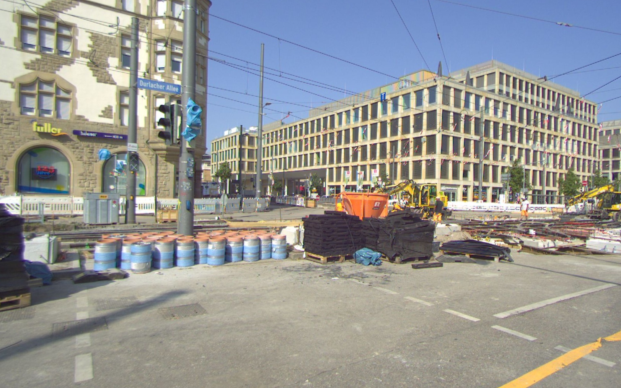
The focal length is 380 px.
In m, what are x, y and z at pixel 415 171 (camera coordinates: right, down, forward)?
(17.39, -3.53, 61.64)

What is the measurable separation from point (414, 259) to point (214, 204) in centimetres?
2091

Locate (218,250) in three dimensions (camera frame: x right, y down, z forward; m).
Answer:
(-1.81, 1.09, 7.56)

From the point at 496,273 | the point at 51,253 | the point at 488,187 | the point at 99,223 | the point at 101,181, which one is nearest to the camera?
the point at 496,273

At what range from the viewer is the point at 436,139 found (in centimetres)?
5761

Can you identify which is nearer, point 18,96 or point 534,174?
point 18,96

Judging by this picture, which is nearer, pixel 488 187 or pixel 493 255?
pixel 493 255

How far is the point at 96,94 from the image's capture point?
24.3m

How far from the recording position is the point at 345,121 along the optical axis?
77.5 metres

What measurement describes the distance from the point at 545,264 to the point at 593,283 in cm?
149

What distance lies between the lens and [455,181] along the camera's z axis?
60.7 meters

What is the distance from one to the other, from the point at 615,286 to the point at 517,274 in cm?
146

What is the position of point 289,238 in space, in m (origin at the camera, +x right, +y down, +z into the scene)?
(-0.51, 1.08, 9.52)

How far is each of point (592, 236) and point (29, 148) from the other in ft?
96.3

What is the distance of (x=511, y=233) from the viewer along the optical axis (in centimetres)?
1602

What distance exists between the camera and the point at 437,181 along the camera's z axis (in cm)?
5793

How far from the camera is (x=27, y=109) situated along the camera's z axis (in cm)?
2701

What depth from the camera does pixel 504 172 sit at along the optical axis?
51.8 metres

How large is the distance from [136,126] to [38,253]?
67.8 ft

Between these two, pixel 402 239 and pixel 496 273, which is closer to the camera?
pixel 496 273

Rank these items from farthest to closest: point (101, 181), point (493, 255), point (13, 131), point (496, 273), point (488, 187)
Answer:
1. point (488, 187)
2. point (101, 181)
3. point (13, 131)
4. point (493, 255)
5. point (496, 273)

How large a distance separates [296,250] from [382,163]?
5288cm

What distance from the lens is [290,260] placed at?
7990 millimetres
